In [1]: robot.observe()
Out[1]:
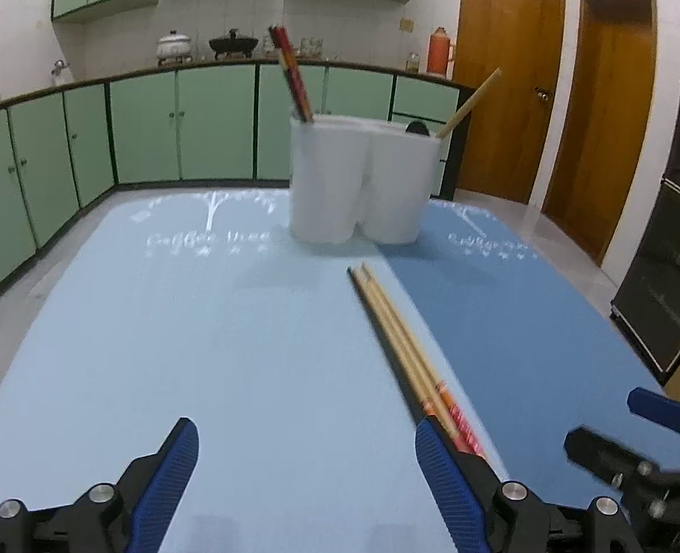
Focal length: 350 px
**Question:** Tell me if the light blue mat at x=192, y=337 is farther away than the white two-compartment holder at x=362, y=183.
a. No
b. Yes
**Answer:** a

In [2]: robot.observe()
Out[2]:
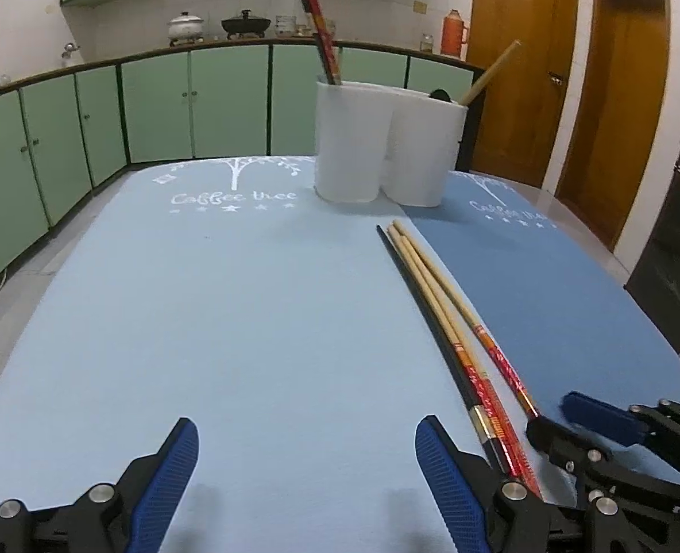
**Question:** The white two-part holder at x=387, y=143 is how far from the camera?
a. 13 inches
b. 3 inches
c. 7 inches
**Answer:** a

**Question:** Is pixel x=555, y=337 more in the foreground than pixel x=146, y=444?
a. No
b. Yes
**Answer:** a

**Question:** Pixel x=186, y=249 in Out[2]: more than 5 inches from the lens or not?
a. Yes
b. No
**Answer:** a

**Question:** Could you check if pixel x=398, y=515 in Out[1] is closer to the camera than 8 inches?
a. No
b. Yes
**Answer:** b

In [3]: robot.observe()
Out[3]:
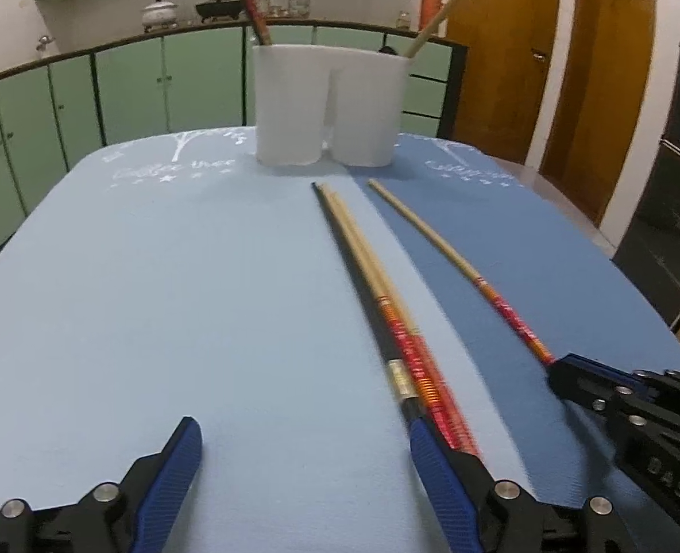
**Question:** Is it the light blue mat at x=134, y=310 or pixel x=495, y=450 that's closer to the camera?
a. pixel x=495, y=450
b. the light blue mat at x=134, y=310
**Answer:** a

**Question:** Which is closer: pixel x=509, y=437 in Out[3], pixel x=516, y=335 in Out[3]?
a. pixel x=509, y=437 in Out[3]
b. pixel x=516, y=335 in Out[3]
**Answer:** a

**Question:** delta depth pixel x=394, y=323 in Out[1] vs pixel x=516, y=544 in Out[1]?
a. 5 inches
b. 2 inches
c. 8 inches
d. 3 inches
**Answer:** c

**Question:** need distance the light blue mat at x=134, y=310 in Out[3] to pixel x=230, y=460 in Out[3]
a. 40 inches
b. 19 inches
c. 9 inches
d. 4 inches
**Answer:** d

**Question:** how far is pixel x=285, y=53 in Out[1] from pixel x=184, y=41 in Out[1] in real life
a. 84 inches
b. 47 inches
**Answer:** a

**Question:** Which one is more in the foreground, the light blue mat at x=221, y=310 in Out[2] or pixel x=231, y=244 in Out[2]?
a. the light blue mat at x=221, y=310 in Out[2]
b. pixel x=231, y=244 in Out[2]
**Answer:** a

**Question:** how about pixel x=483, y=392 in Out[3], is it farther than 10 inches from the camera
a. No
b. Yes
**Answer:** a

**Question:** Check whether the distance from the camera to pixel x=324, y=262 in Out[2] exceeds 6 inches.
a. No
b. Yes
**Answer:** b

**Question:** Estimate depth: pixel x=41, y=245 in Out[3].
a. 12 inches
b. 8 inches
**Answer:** b

